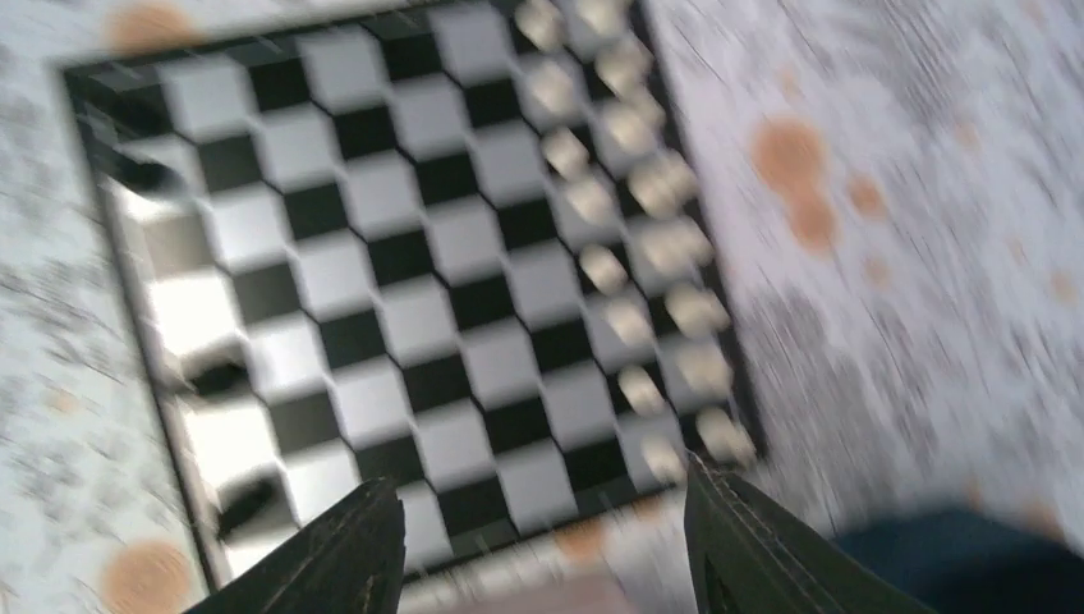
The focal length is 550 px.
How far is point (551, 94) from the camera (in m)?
0.277
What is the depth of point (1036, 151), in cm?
34.2
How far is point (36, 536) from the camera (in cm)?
25.3
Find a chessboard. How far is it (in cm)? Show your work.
Position in the image: (396, 192)
Edge pixels: (141, 350), (698, 193)
Span in pixels = √((698 − 141)² + (350 − 193)²) = 579 px
Real span ≈ 28.1 cm
Depth = focal length × real span / span in pixels = 550 × 28.1 / 579 = 26.7 cm
